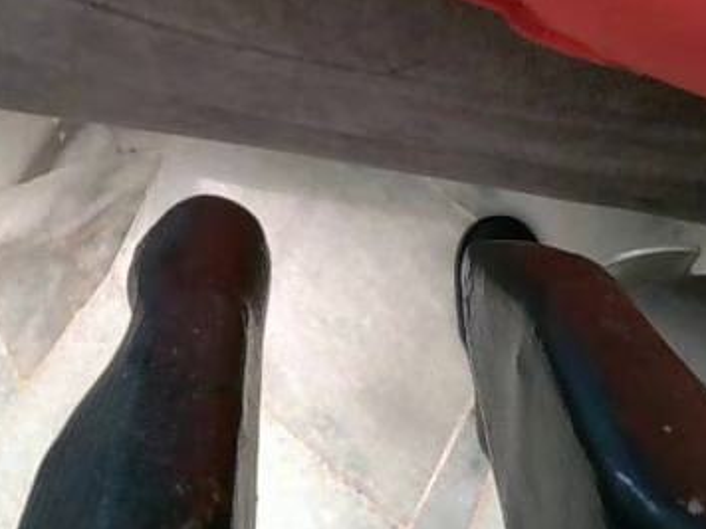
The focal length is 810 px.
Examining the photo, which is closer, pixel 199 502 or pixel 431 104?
pixel 199 502

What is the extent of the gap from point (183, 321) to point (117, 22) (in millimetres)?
226

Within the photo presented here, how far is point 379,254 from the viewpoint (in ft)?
2.20

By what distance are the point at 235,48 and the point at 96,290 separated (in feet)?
1.48

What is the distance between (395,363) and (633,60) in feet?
1.64

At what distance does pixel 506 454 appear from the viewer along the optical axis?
0.284 feet

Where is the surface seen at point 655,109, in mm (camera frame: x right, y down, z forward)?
(94, -48, 255)

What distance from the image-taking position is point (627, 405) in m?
0.07

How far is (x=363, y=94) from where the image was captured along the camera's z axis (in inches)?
10.81

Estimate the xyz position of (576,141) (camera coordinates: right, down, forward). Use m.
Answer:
(0.075, -0.042, 0.275)

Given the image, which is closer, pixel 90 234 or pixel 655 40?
pixel 655 40

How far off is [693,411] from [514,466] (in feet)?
0.07

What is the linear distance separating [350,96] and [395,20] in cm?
3.8

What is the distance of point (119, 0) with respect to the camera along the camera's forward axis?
26.1cm

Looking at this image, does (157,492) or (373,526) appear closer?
(157,492)

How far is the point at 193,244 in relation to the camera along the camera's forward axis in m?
0.08

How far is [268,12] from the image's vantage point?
0.25 metres

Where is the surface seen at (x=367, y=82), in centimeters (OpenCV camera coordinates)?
(0.5, -6.1, 26.9)

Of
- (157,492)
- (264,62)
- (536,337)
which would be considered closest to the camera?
(157,492)

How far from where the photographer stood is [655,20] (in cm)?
16.0

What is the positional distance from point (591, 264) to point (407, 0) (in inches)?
6.77

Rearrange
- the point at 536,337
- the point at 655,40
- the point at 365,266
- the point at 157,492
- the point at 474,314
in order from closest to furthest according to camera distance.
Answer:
the point at 157,492
the point at 536,337
the point at 474,314
the point at 655,40
the point at 365,266

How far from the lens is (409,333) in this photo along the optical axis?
66.2 centimetres
